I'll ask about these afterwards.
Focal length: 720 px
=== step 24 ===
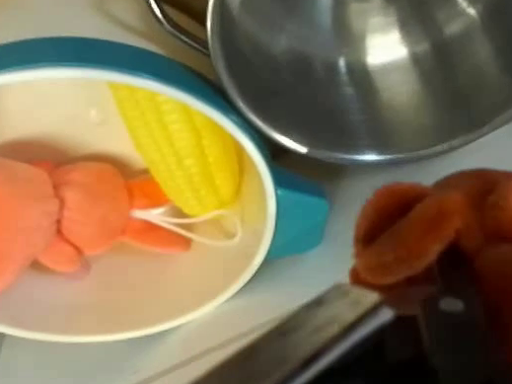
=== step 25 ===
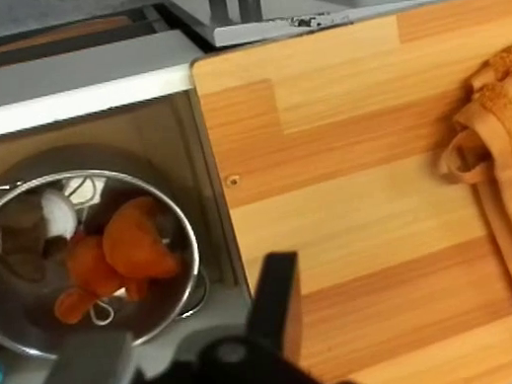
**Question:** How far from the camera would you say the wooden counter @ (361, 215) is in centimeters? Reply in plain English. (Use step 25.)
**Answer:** Estimated at 38.5 cm.

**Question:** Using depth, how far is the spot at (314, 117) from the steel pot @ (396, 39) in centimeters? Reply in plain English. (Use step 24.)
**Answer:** 3.8 cm

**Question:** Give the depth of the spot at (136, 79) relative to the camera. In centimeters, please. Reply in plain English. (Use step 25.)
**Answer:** About 36.4 cm from the camera.

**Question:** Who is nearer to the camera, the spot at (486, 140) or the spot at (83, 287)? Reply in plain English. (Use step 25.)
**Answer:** The spot at (486, 140) sits closer.

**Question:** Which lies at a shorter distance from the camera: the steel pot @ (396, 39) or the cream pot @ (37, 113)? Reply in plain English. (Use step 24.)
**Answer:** I'd say the steel pot.

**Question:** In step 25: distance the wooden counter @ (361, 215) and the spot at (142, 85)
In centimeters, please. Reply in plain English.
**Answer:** The distance is about 12.9 cm.

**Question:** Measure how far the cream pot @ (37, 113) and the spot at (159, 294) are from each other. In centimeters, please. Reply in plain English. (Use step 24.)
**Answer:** Looks like 8.1 cm.

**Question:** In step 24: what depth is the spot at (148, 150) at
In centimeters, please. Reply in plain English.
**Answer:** Maybe 27.7 cm.

